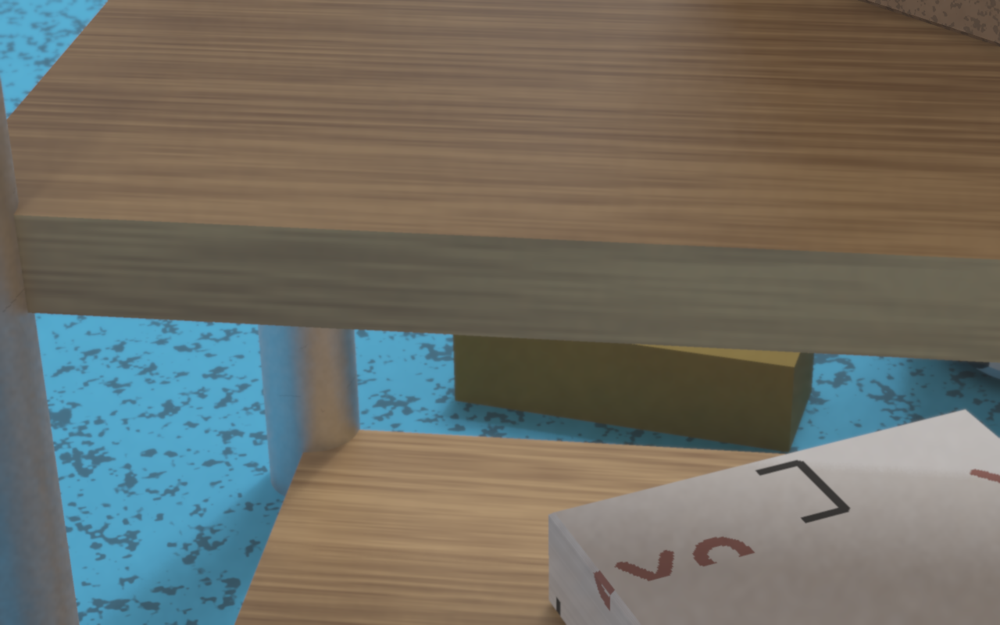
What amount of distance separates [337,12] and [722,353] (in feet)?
0.59

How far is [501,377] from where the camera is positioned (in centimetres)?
45.7

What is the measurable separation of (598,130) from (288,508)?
0.18 metres

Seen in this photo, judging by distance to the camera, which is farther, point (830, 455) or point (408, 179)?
point (830, 455)

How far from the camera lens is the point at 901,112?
246 millimetres

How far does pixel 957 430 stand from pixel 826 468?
0.03 meters

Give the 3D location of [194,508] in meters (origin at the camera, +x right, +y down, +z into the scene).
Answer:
(-0.063, 0.041, 0.428)

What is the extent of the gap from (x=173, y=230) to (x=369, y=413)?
0.780ft

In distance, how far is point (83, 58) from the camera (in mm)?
266

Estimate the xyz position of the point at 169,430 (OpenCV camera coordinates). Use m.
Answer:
(-0.073, 0.026, 0.455)

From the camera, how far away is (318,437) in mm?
422

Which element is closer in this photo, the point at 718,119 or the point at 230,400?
the point at 718,119

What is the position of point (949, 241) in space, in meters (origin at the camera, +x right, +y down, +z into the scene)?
(0.047, -0.007, 0.216)

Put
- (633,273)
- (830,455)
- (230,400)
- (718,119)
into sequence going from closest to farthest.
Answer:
1. (633,273)
2. (718,119)
3. (830,455)
4. (230,400)

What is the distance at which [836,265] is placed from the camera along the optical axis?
21.6cm

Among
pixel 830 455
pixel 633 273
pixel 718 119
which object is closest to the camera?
pixel 633 273

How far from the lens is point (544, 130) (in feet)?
0.80

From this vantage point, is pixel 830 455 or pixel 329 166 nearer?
pixel 329 166

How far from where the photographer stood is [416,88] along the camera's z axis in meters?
0.26

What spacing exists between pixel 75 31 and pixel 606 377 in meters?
0.29

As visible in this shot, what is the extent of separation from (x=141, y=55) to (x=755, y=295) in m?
0.09

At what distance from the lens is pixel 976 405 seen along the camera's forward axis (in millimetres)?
458

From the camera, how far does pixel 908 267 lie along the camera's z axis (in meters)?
0.21
